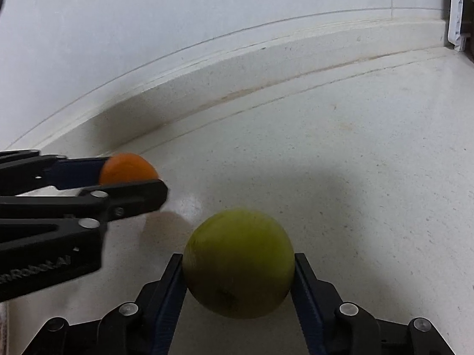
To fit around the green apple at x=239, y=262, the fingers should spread 4.6 centimetres.
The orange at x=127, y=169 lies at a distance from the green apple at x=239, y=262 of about 9.7 centimetres.
